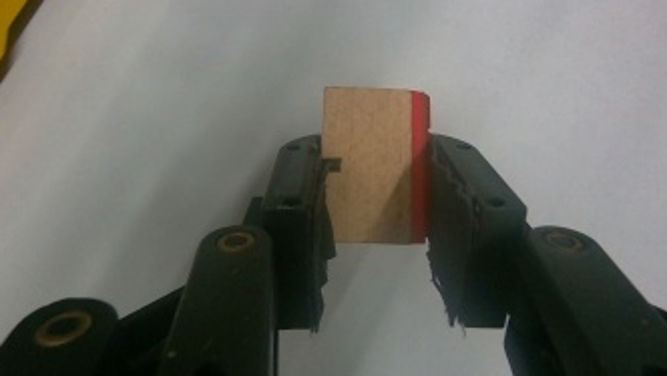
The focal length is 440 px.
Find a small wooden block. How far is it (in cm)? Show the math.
Pixel: (376, 117)
Edges: (373, 242), (376, 89)
Size in pixels = √((376 − 373)² + (242 − 89)²) = 153 px
Actual size ≈ 3.1 cm
Distance from the camera = focal length × actual size ÷ size in pixels = 440 × 3.1 ÷ 153 = 8.9 cm
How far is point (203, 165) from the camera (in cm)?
15.2
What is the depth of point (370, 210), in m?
0.087
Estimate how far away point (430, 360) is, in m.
0.139
